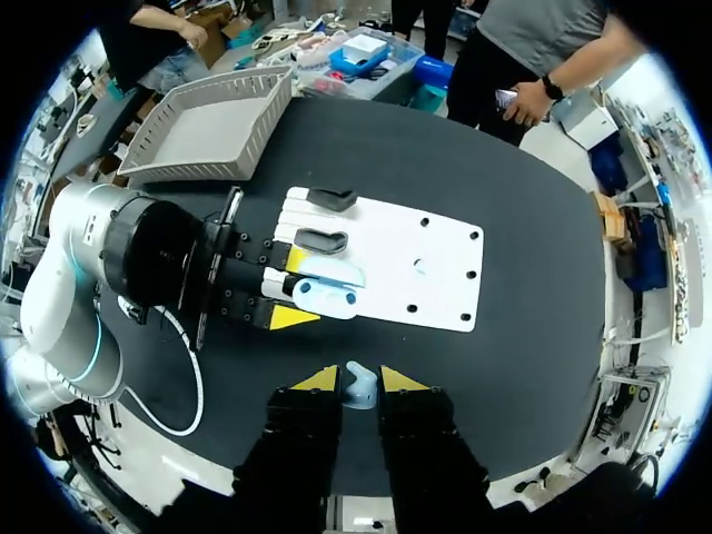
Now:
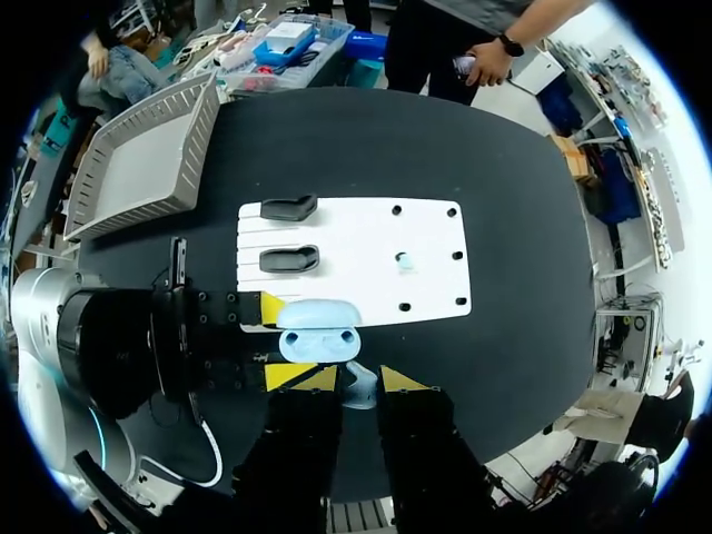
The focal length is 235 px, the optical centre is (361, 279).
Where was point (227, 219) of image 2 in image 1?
[275, 196]
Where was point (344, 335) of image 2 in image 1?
[348, 296]
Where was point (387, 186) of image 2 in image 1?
[422, 200]
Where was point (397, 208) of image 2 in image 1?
[425, 220]
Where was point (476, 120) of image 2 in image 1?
[518, 161]
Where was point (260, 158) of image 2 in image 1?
[317, 152]
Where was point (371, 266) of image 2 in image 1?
[390, 265]
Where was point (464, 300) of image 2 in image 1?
[468, 317]
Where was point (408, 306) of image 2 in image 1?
[415, 308]
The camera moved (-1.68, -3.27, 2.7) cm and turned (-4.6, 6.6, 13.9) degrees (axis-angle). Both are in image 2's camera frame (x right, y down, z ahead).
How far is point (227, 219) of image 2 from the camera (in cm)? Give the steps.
Match in image 1: (275, 196)
Lens distortion: too large to triangulate
Estimated depth ≈ 26.7 cm
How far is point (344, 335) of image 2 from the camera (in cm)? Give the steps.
Match in image 1: (348, 296)
Lens distortion: small
Without the rotation = (348, 296) rotated by (4.6, -6.6, -13.9) degrees = (323, 283)
Parallax in y = 283 − 335 = -52 px
Pixels from centre = 283 − 279 = 4 px
Depth = (focal length × move down − pixels from centre × move ahead) / parallax = (235 × (-3.27) − 4 × 2.7) / (-52) = (-768.45 − 10.8) / (-52) = -779.25 / (-52) = 15.0 cm
